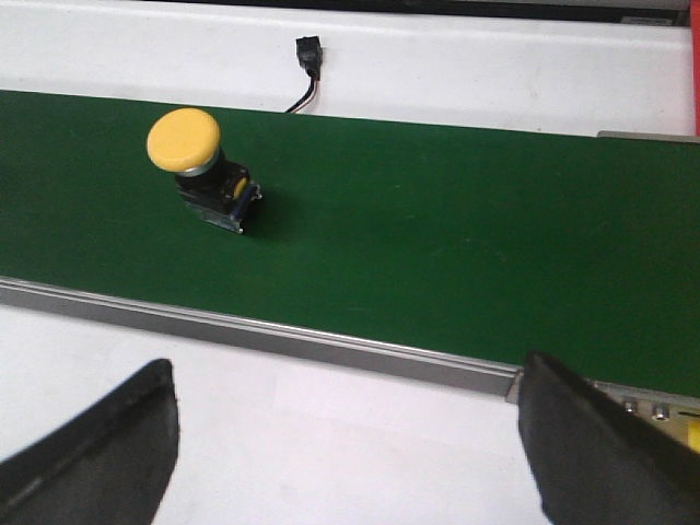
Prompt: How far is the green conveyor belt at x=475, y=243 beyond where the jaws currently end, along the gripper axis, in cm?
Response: 19.1 cm

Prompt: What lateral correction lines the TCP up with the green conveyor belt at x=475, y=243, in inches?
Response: 2.7 in to the right

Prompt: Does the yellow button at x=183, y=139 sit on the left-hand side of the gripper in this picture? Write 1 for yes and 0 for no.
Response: 1

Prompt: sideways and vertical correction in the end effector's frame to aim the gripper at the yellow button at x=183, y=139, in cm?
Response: 8.3 cm to the left and 2.9 cm up

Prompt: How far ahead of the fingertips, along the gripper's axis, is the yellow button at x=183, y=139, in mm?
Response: 163 mm

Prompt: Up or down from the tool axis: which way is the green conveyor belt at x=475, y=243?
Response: down

